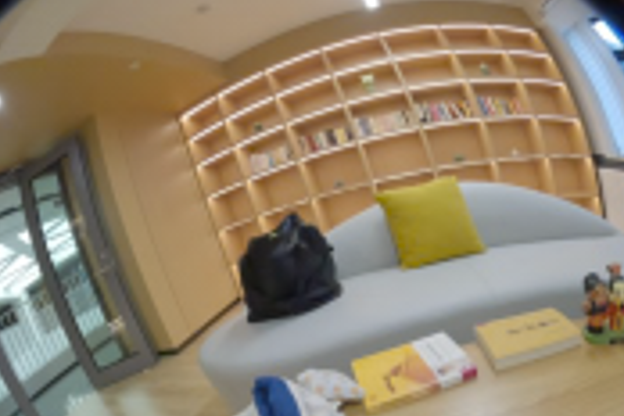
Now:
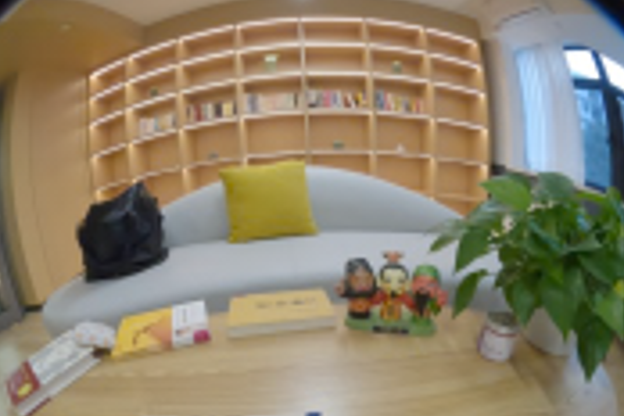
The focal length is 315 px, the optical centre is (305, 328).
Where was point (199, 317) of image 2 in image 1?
[454, 352]
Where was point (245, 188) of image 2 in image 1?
[408, 210]
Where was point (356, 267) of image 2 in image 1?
[593, 283]
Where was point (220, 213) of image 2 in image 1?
[384, 239]
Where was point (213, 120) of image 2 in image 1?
[330, 148]
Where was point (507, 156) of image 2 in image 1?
[602, 144]
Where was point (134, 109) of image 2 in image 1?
[242, 146]
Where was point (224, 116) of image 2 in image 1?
[340, 143]
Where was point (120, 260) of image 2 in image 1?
[294, 296]
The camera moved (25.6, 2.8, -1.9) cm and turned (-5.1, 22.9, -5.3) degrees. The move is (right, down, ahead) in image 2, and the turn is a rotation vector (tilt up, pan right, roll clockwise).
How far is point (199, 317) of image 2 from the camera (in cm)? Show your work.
In image 1: (454, 352)
Lens distortion: too large to triangulate
Estimated depth ≈ 61.2 cm
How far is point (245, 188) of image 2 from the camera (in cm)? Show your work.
In image 1: (408, 210)
Lens distortion: too large to triangulate
Estimated depth ≈ 131.2 cm
